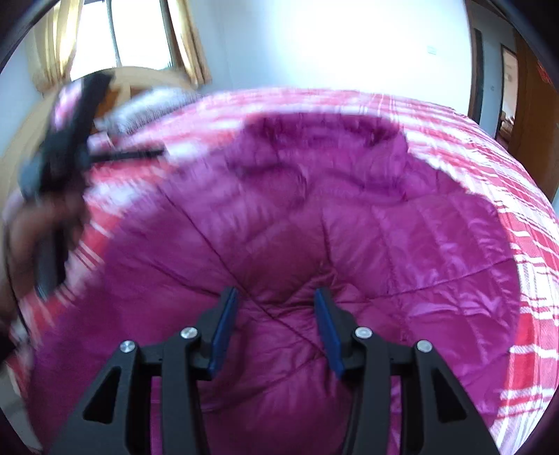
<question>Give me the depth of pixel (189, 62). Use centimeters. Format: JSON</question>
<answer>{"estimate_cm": 118.4}</answer>
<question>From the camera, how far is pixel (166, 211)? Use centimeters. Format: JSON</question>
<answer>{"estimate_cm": 19.8}</answer>
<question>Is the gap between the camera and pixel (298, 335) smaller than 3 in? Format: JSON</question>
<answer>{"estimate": false}</answer>
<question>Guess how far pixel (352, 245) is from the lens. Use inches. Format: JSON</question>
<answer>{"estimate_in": 5.9}</answer>
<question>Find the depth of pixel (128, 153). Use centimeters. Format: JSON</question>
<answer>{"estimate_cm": 14.1}</answer>
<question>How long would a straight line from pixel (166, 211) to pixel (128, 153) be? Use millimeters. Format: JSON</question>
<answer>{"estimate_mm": 74}</answer>
